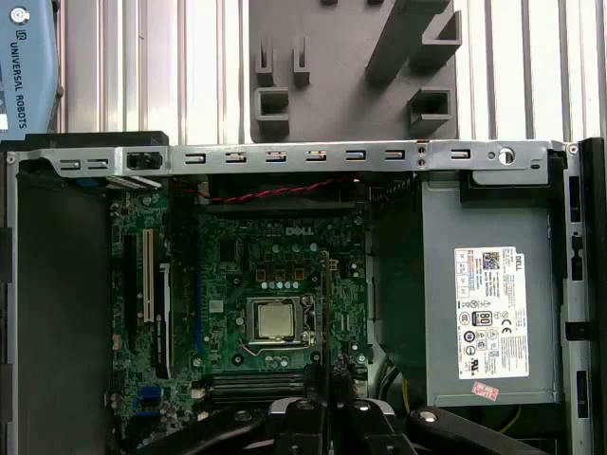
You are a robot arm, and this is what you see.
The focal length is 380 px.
<question>Hey, how wide's the power supply (mm)?</question>
<answer>78mm</answer>
